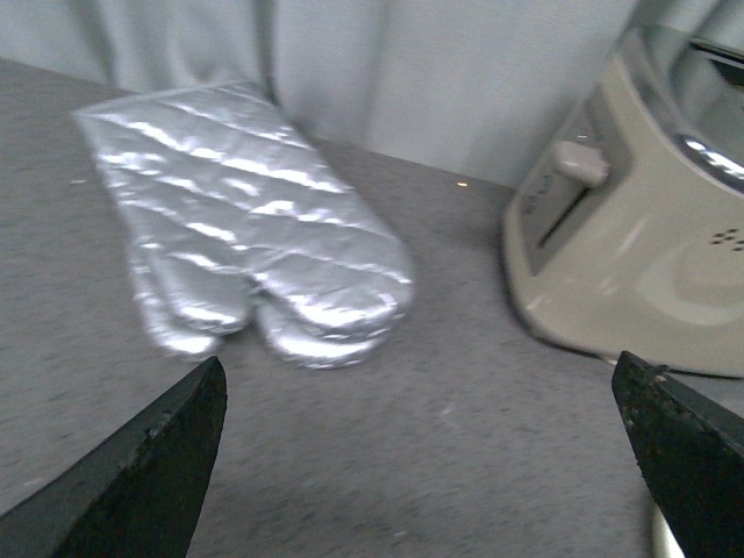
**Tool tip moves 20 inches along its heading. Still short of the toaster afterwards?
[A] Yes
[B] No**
B

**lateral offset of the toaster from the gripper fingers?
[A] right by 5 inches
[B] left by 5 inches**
A

